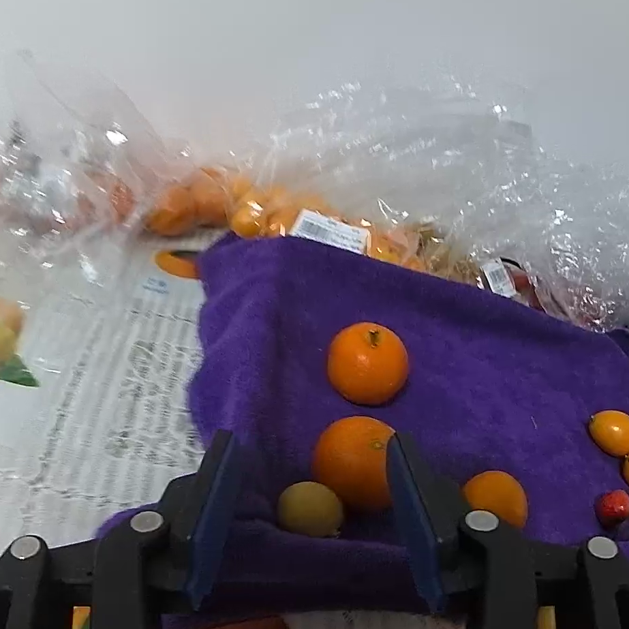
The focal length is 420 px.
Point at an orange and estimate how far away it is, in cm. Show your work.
Location: (367, 355)
Opposite edges: (367, 322), (367, 405)
Size in the image = 405 - 322 = 83 px
Actual size ≈ 4.1 cm
Depth = focal length · actual size / size in the image = 420 · 4.1 / 83 = 20.7 cm
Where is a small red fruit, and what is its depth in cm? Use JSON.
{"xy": [613, 505], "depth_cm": 18.1}
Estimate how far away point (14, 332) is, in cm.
18.1
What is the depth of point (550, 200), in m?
0.353
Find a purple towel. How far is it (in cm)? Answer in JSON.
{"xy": [503, 389], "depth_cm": 26.4}
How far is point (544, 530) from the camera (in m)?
0.178
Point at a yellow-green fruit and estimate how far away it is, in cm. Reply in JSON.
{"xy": [311, 509], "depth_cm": 13.9}
